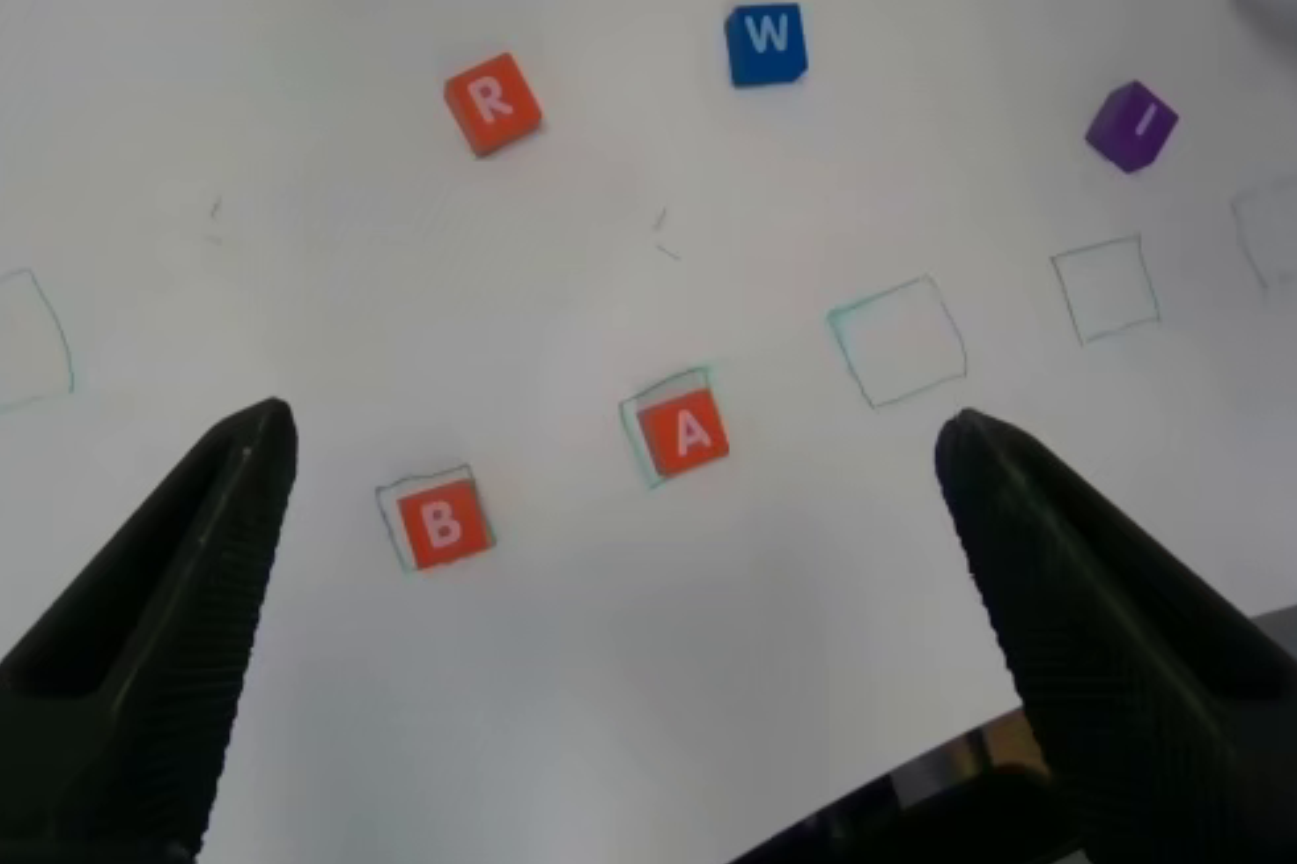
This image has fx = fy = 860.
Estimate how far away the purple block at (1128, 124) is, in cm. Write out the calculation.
Actual size ≈ 3.5 cm
Endpoints: (1102, 104), (1160, 149)
Apparent size = sqrt((1160 - 1102)^2 + (149 - 104)^2) = 73 px
Distance = focal length * actual size / apparent size = 860 * 3.5 / 73 = 41.2 cm
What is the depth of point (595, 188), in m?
0.369
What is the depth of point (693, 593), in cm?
37.5
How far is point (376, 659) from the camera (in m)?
0.350
